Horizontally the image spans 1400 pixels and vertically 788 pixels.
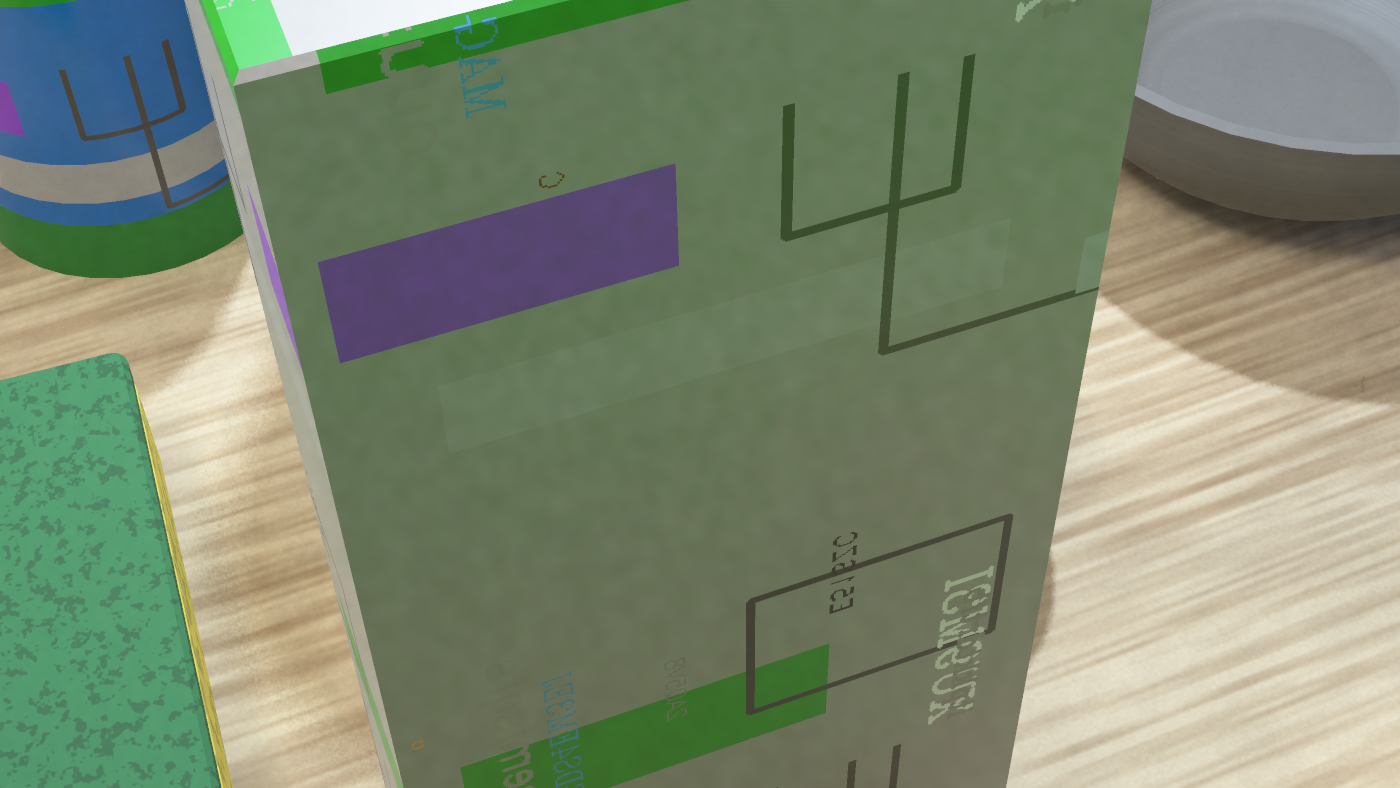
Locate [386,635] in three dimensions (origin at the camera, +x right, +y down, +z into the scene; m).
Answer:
(-0.034, 0.026, 0.229)

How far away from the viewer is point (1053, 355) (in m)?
0.237

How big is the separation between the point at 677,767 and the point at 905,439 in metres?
0.061

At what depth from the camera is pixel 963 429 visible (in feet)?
0.791

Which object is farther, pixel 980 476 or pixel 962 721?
pixel 962 721

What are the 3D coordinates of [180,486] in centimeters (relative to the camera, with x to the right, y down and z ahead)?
(-9.7, 1.7, 39.2)

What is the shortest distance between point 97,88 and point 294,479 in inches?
3.19

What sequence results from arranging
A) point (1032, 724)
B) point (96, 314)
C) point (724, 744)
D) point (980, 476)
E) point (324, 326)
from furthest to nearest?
1. point (96, 314)
2. point (1032, 724)
3. point (724, 744)
4. point (980, 476)
5. point (324, 326)

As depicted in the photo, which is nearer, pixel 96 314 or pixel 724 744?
pixel 724 744

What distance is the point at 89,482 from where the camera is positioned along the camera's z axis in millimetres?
353

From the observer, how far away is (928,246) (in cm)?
21.5

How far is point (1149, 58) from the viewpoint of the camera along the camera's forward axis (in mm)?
459

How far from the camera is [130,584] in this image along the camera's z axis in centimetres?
34.0

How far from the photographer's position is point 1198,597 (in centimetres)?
37.2

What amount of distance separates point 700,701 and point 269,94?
0.385 ft

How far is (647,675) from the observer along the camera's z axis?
0.834 feet

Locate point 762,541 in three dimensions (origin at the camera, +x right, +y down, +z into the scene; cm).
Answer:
(0.7, 1.7, 24.3)

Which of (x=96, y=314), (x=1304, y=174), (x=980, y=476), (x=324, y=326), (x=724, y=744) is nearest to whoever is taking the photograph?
(x=324, y=326)

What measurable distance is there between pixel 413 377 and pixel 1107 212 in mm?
76

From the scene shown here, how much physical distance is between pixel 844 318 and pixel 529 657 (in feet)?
0.186

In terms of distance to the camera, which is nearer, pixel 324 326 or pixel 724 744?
pixel 324 326

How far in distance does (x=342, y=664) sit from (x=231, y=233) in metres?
0.109

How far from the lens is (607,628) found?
24.4 cm
